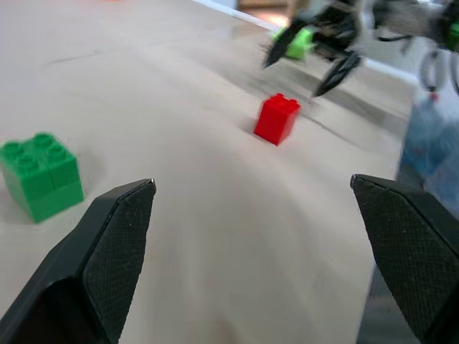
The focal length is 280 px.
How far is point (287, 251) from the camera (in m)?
0.191
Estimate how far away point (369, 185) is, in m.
0.091
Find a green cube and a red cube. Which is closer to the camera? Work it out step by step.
Green cube: pixel (40, 173), depth ≈ 15.6 cm
Red cube: pixel (277, 119), depth ≈ 27.8 cm
Depths: 15.6 < 27.8
Closer: green cube
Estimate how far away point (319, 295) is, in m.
0.170
